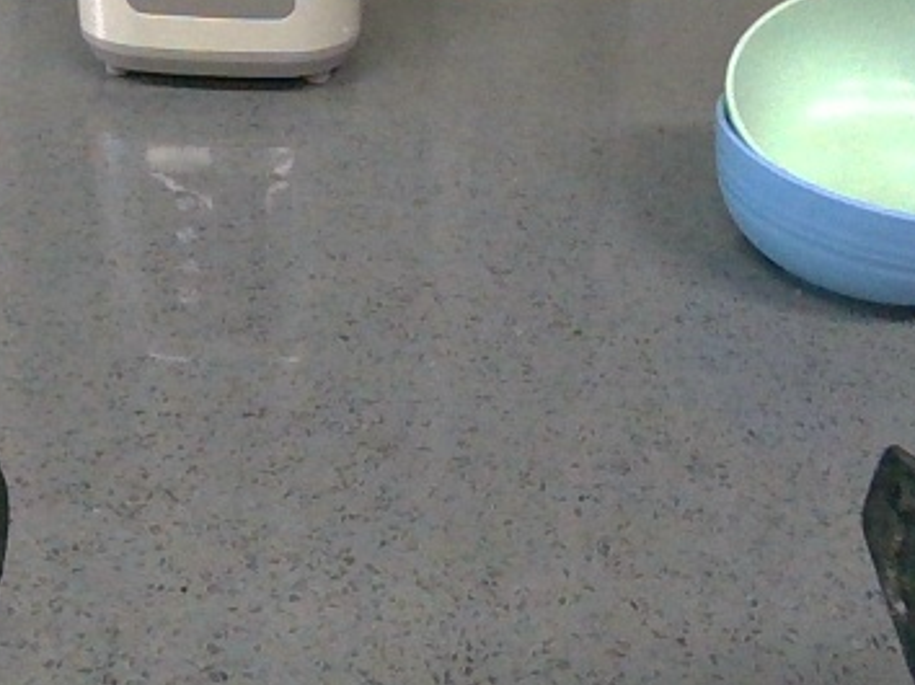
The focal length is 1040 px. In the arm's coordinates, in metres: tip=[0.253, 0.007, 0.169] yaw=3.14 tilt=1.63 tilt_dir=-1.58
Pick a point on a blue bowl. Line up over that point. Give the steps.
Blue bowl: pixel (856, 249)
Where the gripper would land: below the image
Error right in the image ≈ 0.180 m
Error up in the image ≈ 0.240 m
Image right, in the arm's axes = (cos(yaw), sin(yaw)) = (cos(3.14), sin(3.14)) = (-1.000, 0.002)
Image up, in the arm's axes = (-sin(yaw), cos(yaw)) = (-0.002, -1.000)
Move = error right * image right + error up * image up = 0.180 * (-1.000, 0.002) + 0.240 * (-0.002, -1.000) = (-0.180, -0.240) m
Goal = tip + move = (0.253, 0.007) + (-0.180, -0.240) = (0.073, -0.233) m
Distance to move = sqrt((-0.180)^2 + (-0.240)^2) = 0.300 m
Lined up to begin with (within 0.02 m)? 0.300 >= 0.02, so no
